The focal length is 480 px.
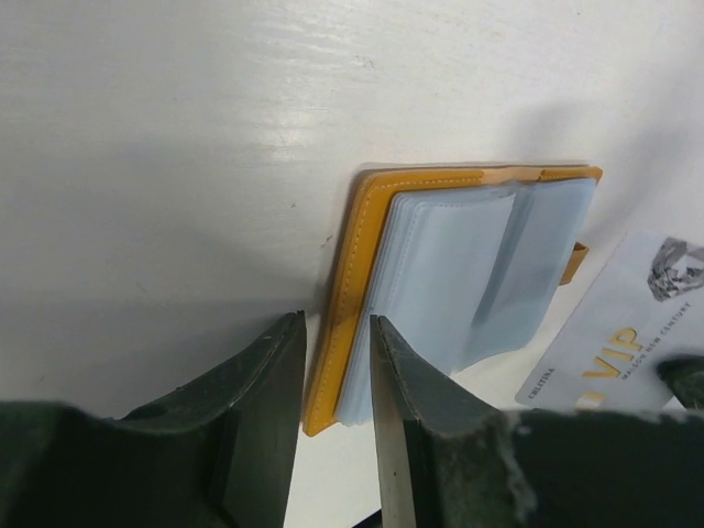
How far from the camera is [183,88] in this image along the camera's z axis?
9.4cm

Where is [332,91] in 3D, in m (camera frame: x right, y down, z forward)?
(-0.005, -0.042, 0.117)

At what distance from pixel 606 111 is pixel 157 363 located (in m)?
0.215

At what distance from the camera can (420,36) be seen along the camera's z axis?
0.126 metres

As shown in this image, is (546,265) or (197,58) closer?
(197,58)

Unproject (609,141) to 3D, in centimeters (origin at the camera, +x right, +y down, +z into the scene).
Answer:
(12.9, -6.1, 23.7)

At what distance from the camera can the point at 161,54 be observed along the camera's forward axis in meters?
0.089

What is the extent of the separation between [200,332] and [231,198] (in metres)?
0.039

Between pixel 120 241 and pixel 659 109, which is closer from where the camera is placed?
pixel 120 241

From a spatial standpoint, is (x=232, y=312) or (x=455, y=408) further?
(x=232, y=312)

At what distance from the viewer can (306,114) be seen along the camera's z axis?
116 millimetres

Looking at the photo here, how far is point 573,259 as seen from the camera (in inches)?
10.49

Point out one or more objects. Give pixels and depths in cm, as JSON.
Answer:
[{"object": "pale credit card", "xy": [649, 319], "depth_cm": 16.1}]

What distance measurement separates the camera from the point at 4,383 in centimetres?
10.0

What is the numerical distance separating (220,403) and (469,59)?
120 millimetres

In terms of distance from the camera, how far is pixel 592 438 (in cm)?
3.2

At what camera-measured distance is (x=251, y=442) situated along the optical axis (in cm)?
7.4

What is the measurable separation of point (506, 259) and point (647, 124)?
131 mm
